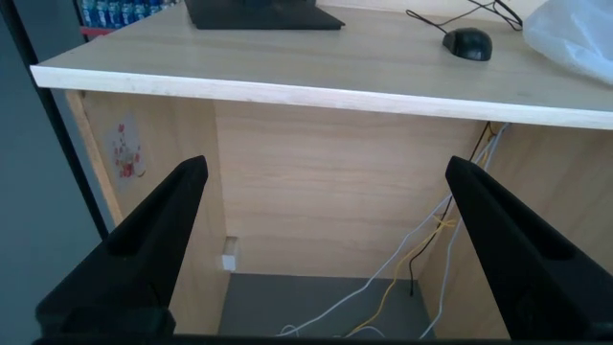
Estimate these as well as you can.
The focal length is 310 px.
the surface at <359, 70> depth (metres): 0.319
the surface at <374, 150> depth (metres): 0.869
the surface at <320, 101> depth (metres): 0.265
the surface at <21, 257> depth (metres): 1.270
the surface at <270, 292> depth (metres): 1.140
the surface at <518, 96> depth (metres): 0.299
